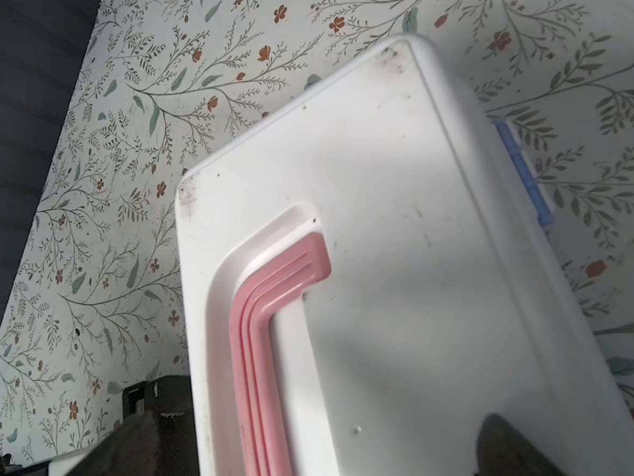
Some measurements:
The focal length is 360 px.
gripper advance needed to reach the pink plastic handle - 57 mm
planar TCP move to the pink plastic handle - Left: 4 mm, up: 12 mm
